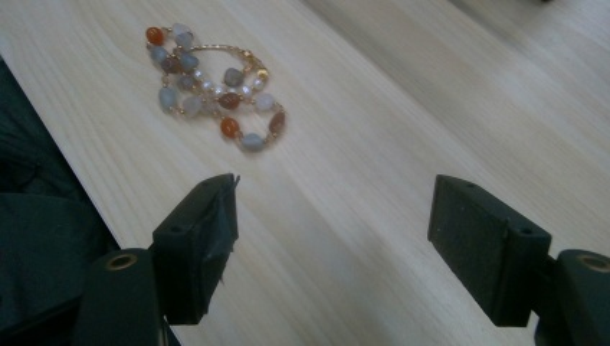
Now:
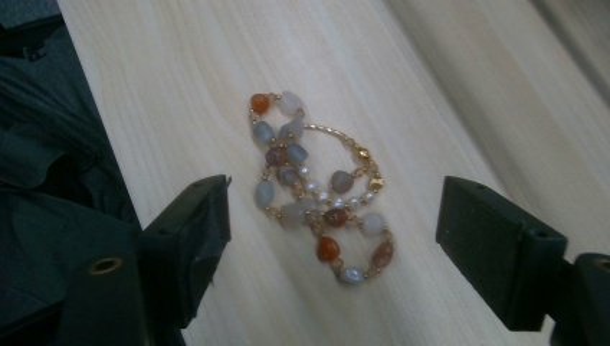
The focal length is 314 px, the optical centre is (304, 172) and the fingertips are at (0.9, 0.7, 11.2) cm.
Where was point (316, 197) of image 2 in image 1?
[212, 93]
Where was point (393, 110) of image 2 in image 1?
[268, 23]
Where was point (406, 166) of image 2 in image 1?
[286, 59]
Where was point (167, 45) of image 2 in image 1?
[69, 13]
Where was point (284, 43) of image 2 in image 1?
out of view
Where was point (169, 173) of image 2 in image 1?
[82, 104]
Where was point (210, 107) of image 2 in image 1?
[113, 49]
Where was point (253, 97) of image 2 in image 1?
[148, 30]
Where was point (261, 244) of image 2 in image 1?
[171, 139]
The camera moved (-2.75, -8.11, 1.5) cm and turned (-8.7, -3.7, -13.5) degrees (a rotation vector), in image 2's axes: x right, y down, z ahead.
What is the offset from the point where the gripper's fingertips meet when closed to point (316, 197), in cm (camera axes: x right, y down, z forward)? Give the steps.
Same point in image 1: (212, 93)
Lens distortion: small
Corrected for the turn = (212, 93) rotated by (8.7, 3.7, 13.5) degrees = (256, 24)
Disparity in y = 24 − 197 = -173 px
Pixels from centre = 24 − 172 = -148 px
Depth = (focal length × move down − pixels from centre × move ahead) ÷ disparity = (314 × (-8.11) − (-148) × 1.5) ÷ (-173) = (-2546.54 − (-222)) ÷ (-173) = -2324.54 ÷ (-173) = 13.4 cm
Right of the camera = (x − centre x) × depth ÷ focal length = (316 − 304) × 13.4 ÷ 314 = 0.5 cm
Down from the camera = (y − centre y) × depth ÷ focal length = (197 − 172) × 13.4 ÷ 314 = 1.1 cm
From the fingertips = (right, down, depth) − fingertips = (0.5, 1.1, 13.4) − (0.9, 0.7, 11.2) = (-0.4, 0.4, 2.2) cm
Between the fingers? no
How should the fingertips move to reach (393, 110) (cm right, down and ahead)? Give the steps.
Same point in image 1: (268, 23)
Lens distortion: small
Corrected for the turn = (268, 23) rotated by (8.7, 3.7, 13.5) degrees = (331, -42)
Disparity in y = -42 − 110 = -152 px
Pixels from centre = -42 − 172 = -214 px
Depth = (focal length × move down − pixels from centre × move ahead) ÷ disparity = (314 × (-8.11) − (-214) × 1.5) ÷ (-152) = (-2546.54 − (-321)) ÷ (-152) = -2225.54 ÷ (-152) = 14.6 cm
Right of the camera = (x − centre x) × depth ÷ focal length = (393 − 304) × 14.6 ÷ 314 = 4.1 cm
Down from the camera = (y − centre y) × depth ÷ focal length = (110 − 172) × 14.6 ÷ 314 = -2.9 cm
From the fingertips = (right, down, depth) − fingertips = (4.1, -2.9, 14.6) − (0.9, 0.7, 11.2) = (3.2, -3.6, 3.4) cm
Between the fingers? no
